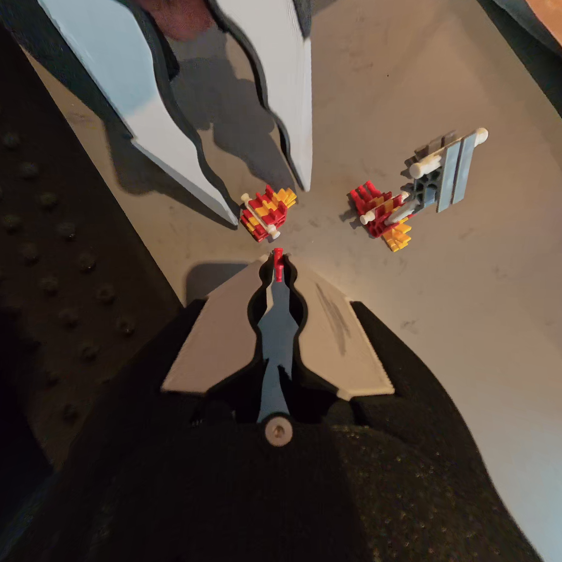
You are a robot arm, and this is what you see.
Input: What's the camera depth reading for point [39, 184]?
Output: 138 mm
Input: How far is point [422, 561] located from point [27, 419]?
Output: 184 mm
Input: Which one's nearer, point [27, 419] or point [9, 516]?
Output: Point [27, 419]
Input: Find out if point [394, 184] is farther than 110 mm from the camera
(yes/no)
Output: Yes
